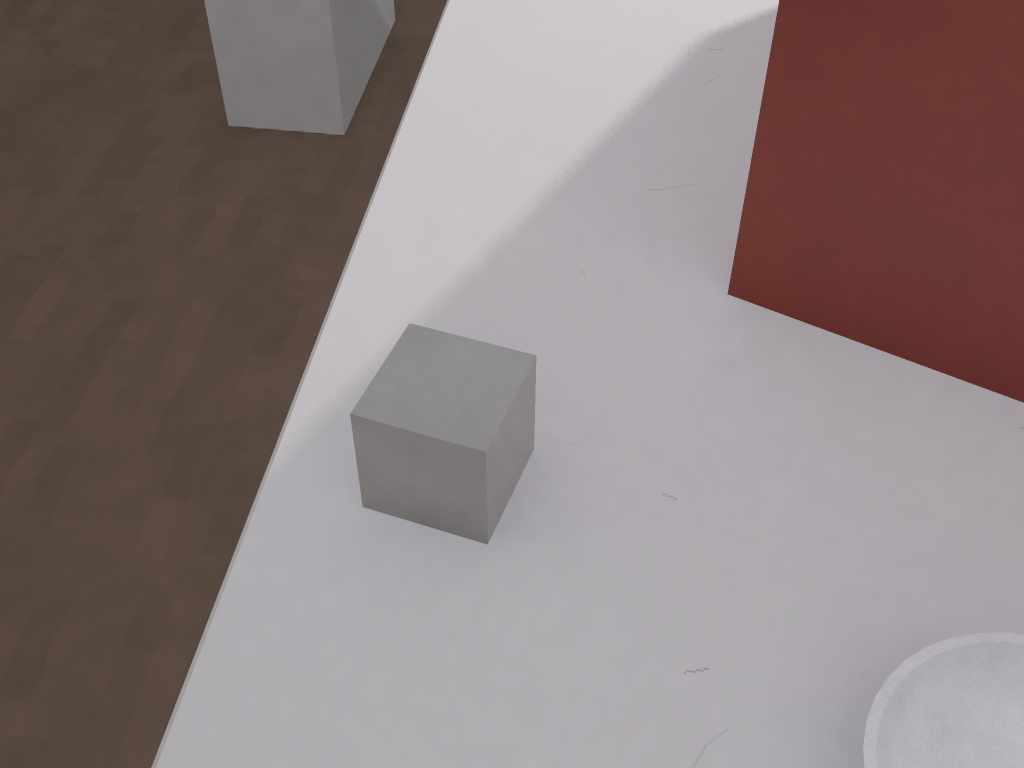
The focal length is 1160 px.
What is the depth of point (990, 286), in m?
0.38
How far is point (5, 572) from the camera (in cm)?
132.9
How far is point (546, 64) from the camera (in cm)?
56.1
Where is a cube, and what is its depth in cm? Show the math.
Location: (445, 431)
Endpoints: (414, 522), (469, 338)
Apparent size = √((469 - 414)² + (522 - 338)²) = 192 px
Actual size ≈ 5.9 cm
Distance from the camera = focal length × actual size / apparent size = 1160 × 5.9 / 192 = 35.6 cm
